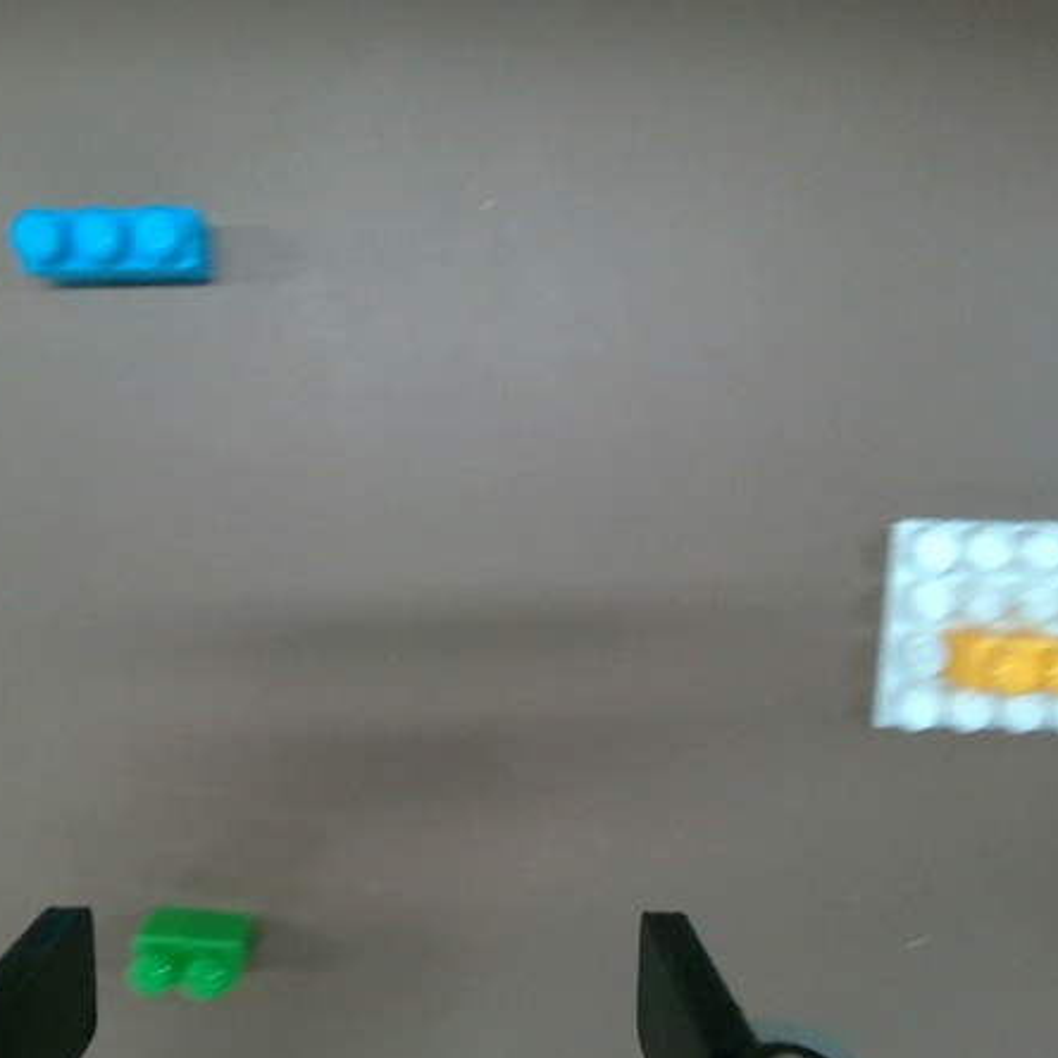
[request] The blue three-stud brick at (91,244) stays where it is. Does the small orange-yellow plastic block at (985,661) need to be moved left or right to reach it? Return JSON.
[reply] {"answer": "left"}
[request] Does the blue three-stud brick at (91,244) have a width smaller than 80 millimeters? Return JSON.
[reply] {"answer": true}
[request] The small orange-yellow plastic block at (985,661) doesn't move. Which direction in the frame, up or down, does the blue three-stud brick at (91,244) have to travel to reach it? Return JSON.
[reply] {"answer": "down"}
